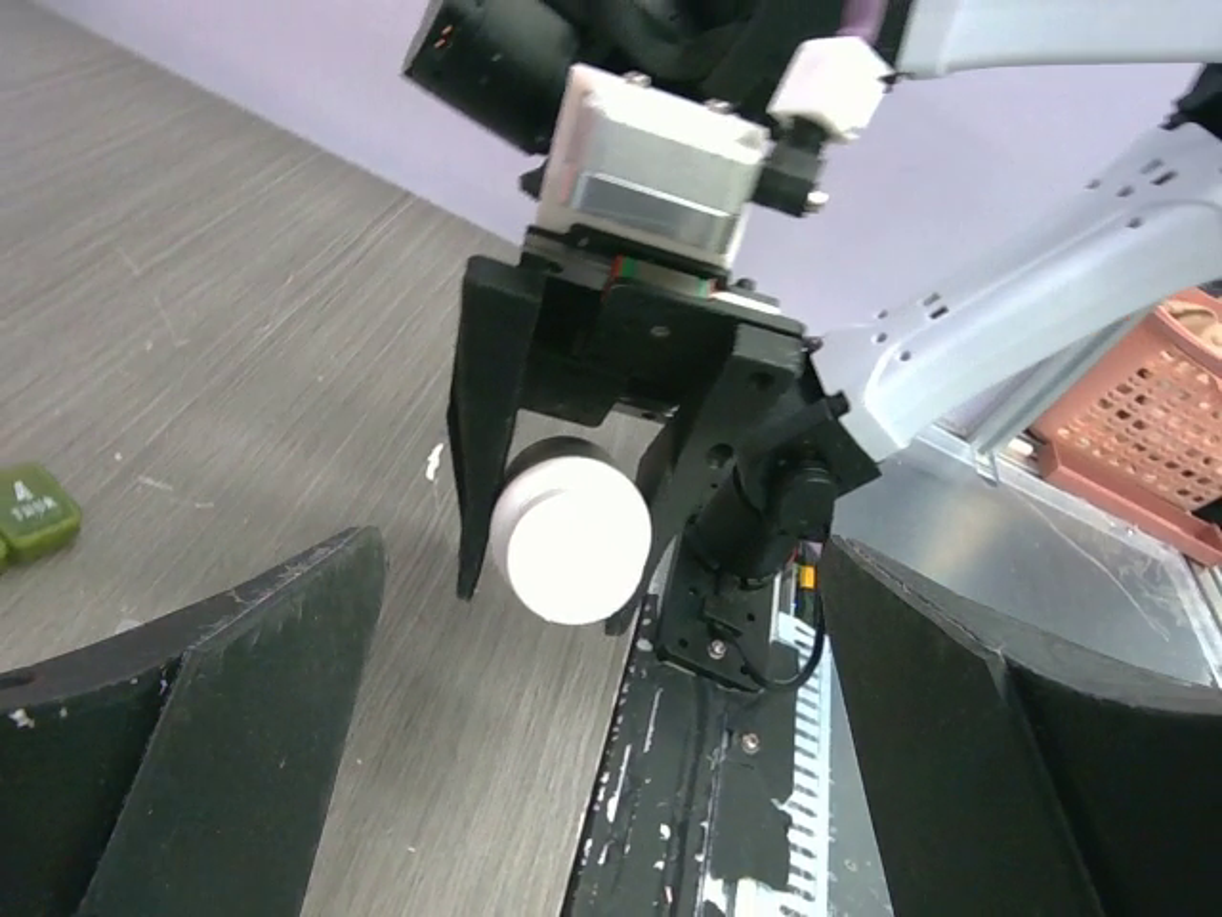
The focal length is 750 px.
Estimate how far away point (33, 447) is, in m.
0.37
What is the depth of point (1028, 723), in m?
0.08
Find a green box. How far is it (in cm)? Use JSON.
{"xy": [41, 516], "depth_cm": 32.3}
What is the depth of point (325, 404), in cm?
46.1
